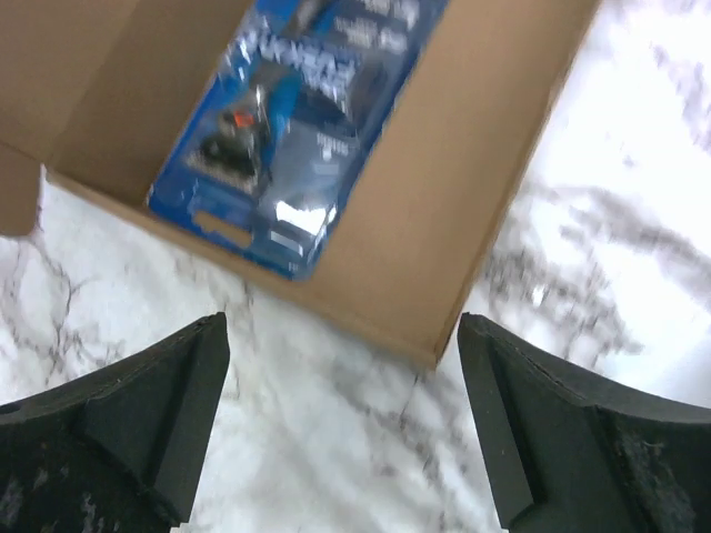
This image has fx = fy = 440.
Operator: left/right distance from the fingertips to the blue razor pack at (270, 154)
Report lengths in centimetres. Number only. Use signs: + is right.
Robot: -4.0
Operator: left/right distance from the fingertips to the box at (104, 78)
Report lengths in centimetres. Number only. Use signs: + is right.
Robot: -10.7
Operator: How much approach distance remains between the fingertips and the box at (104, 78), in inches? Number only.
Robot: 4.2
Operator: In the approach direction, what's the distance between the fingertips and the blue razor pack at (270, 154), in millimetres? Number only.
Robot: 113
